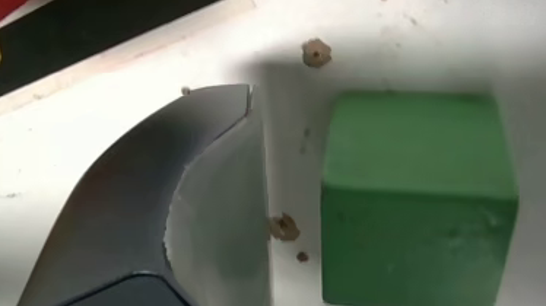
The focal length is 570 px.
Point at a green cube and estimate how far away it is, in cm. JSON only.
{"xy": [421, 201], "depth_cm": 11.4}
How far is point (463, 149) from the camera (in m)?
0.125
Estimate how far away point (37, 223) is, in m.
0.213
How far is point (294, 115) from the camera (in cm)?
15.9
